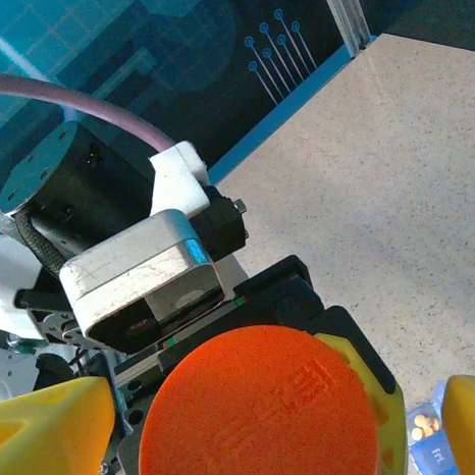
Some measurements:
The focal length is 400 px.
Please say distance from gripper finger tip until the cap located at (x=260, y=418). Use centimeters.
1.6 cm
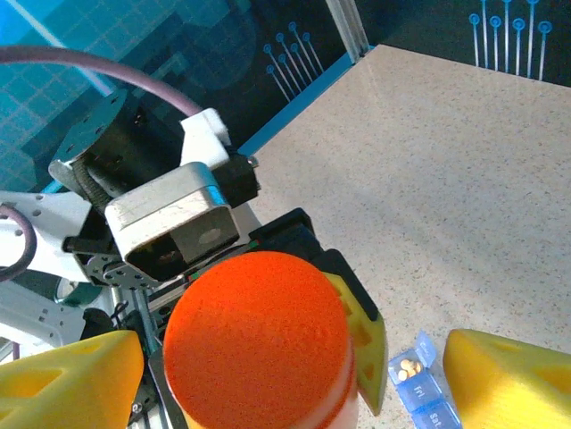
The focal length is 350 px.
Please say distance from gripper finger tip until the cap. Use centimeters.
1.5 cm
